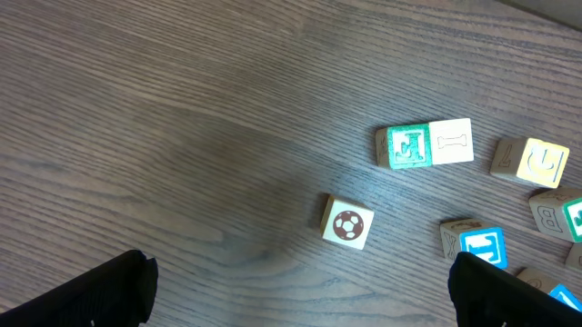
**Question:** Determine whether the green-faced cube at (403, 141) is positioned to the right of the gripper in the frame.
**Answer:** yes

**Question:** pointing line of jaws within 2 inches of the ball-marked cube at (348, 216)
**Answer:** no

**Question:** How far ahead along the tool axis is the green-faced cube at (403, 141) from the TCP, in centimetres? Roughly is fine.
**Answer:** roughly 12 centimetres

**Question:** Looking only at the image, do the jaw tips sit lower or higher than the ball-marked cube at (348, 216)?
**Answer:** lower

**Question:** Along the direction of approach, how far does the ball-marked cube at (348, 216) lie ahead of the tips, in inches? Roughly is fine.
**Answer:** roughly 4 inches

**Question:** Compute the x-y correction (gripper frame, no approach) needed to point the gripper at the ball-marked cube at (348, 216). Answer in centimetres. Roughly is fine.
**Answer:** 4 centimetres to the right, 5 centimetres down

